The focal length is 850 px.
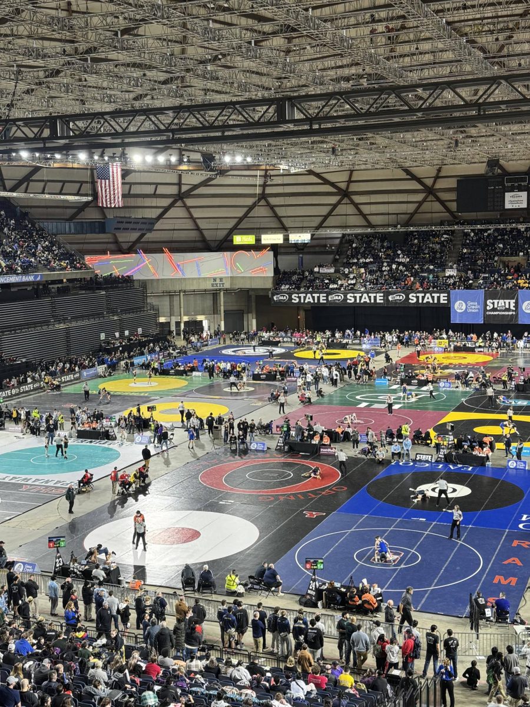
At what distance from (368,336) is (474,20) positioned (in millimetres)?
48907

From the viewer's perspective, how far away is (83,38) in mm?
25734

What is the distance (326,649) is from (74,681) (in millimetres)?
7322

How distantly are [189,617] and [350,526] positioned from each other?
34.3ft

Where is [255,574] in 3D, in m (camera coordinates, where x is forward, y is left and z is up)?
(24.50, 0.26, -6.36)

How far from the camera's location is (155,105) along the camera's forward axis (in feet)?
127

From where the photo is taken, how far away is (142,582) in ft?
80.3

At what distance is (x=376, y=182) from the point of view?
77.1 m

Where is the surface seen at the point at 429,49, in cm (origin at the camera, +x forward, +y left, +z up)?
(2858, -554, 1022)

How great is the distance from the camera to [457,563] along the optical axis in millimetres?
25625

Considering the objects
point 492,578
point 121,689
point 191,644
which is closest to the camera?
point 121,689

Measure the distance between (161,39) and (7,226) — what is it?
42385mm

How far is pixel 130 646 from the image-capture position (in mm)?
18656

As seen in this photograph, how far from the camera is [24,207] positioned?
7206cm

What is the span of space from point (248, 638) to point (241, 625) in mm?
1078

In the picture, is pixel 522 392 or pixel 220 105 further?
pixel 522 392

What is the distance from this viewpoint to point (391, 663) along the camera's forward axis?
17719 mm

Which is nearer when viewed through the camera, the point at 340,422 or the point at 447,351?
the point at 340,422

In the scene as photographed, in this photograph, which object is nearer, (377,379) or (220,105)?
(220,105)

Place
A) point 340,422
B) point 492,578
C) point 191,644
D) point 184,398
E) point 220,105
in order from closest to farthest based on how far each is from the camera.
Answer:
point 191,644 < point 492,578 < point 220,105 < point 340,422 < point 184,398

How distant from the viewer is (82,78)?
33594 mm

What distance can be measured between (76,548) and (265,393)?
86.9 ft

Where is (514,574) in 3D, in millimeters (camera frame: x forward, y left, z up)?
(24391, -7182, -6353)
